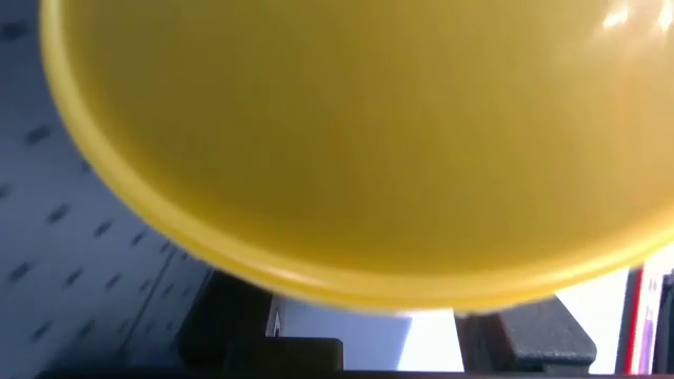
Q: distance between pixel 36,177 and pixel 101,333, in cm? 10.2
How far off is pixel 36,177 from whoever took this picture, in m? 0.128
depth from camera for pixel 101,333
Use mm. 186
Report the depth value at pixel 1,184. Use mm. 118
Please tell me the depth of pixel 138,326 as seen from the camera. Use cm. 21.1
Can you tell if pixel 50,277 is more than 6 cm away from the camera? yep
